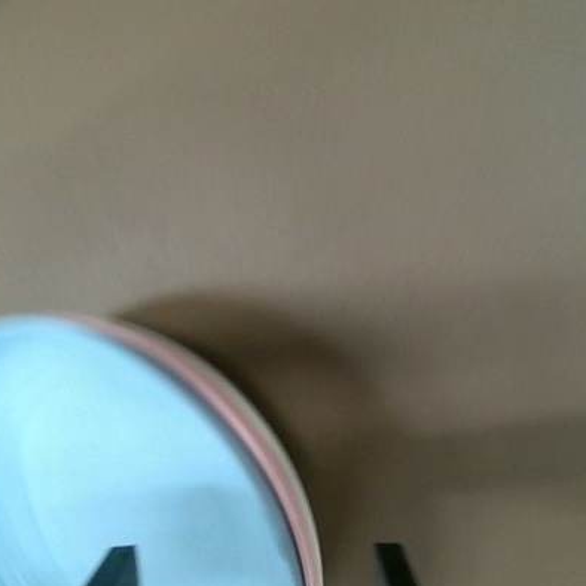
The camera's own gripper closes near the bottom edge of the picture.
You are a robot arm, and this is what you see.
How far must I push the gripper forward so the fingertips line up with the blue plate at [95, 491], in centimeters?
Around 7 centimeters.

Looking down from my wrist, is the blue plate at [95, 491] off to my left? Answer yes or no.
Yes.

